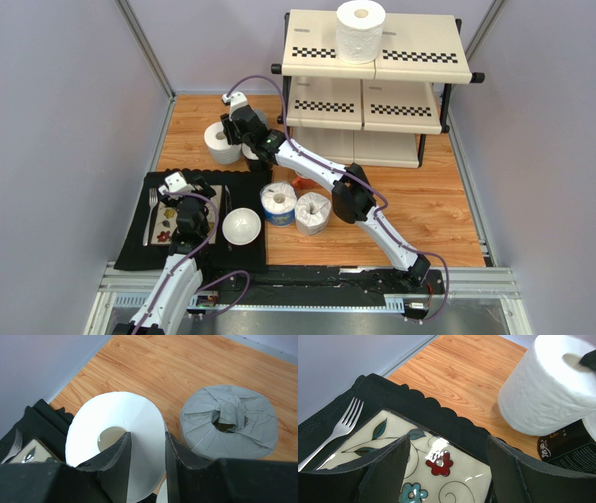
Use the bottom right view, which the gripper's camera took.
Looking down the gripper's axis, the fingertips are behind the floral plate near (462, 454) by 1.1 inches.
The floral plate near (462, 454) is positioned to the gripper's right.
